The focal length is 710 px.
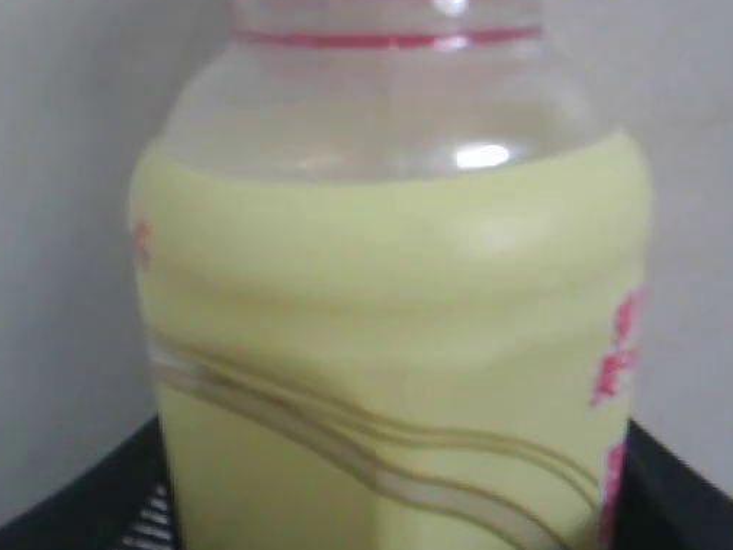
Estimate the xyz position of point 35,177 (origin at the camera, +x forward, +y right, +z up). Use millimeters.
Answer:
(137, -62, 18)

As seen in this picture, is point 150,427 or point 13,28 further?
point 13,28

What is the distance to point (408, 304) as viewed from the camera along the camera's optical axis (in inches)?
2.66

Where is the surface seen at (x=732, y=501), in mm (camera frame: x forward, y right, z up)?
(83, 43, -26)

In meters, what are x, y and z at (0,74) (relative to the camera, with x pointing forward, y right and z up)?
(0.131, -0.065, 0.036)

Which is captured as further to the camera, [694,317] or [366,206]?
[694,317]

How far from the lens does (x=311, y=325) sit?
6.9 cm

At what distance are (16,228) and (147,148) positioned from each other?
0.032 m

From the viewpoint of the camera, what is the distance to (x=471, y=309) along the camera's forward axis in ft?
0.229

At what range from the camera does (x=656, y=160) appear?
0.398ft

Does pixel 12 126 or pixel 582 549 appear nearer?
pixel 582 549

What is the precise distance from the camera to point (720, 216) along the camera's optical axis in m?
0.124

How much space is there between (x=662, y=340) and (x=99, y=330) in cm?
11.1

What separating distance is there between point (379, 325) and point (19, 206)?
0.329 feet

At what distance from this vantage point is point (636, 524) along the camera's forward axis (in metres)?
0.087

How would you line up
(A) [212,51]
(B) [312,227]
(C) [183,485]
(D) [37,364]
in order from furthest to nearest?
(D) [37,364]
(A) [212,51]
(C) [183,485]
(B) [312,227]

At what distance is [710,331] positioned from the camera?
132mm

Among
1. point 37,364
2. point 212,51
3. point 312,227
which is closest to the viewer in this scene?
point 312,227

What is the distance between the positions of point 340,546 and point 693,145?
0.089m

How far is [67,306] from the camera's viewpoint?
14.7 centimetres

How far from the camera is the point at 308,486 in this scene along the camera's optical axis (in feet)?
0.245

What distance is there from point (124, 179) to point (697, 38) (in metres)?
0.103

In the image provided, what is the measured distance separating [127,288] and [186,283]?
0.076 m
